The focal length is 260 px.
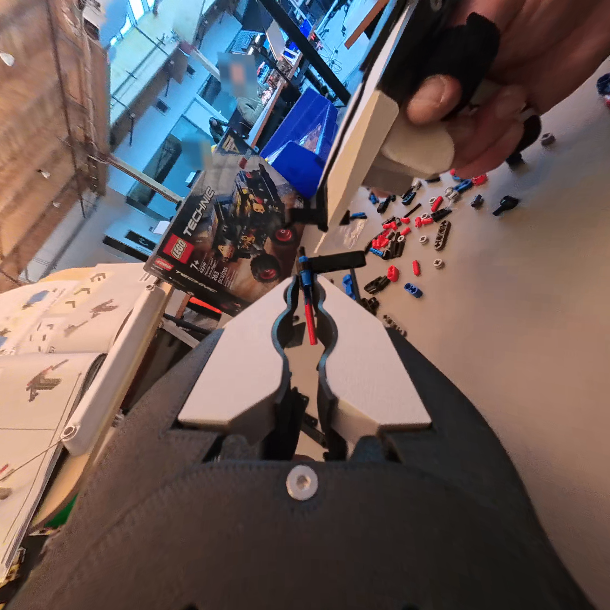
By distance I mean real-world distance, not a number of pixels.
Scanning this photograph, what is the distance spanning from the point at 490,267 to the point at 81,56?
6.505 meters

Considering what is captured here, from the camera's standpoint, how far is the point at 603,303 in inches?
5.20

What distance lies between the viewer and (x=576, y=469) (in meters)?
0.116

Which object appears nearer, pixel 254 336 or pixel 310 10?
pixel 254 336

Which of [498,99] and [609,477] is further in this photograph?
[498,99]

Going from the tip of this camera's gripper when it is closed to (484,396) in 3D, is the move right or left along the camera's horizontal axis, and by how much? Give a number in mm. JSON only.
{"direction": "right", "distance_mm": 108}

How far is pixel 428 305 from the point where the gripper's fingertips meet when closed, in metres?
0.118

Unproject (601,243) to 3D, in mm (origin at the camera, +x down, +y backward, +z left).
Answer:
(-35, -143, -166)

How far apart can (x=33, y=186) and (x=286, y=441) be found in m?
7.223

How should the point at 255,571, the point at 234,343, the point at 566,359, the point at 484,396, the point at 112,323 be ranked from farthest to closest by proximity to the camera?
the point at 112,323, the point at 484,396, the point at 566,359, the point at 234,343, the point at 255,571

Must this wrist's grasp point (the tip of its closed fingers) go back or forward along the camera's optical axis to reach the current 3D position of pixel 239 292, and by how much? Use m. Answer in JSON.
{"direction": "forward", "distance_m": 0.222}

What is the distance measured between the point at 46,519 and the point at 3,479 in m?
0.055

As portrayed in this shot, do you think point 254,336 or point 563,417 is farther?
point 563,417

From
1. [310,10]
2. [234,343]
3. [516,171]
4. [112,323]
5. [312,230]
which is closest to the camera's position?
[234,343]

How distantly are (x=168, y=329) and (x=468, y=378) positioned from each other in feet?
1.273

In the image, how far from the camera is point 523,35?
0.127m

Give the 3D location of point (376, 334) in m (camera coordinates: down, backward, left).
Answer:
(0.010, -0.092, -0.026)

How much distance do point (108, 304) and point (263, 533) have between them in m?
0.405

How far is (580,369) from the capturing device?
128mm

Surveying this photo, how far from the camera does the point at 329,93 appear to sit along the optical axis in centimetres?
348.6

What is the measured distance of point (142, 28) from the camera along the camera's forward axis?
4.798 metres

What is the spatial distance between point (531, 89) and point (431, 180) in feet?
0.396

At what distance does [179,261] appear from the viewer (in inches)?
12.75

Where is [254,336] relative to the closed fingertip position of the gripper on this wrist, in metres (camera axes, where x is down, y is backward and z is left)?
(0.027, 0.061, 0.018)

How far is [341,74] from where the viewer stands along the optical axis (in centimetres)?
365.3

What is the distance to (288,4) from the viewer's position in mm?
4077

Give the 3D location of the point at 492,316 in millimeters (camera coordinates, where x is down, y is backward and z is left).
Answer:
(8, -170, -125)
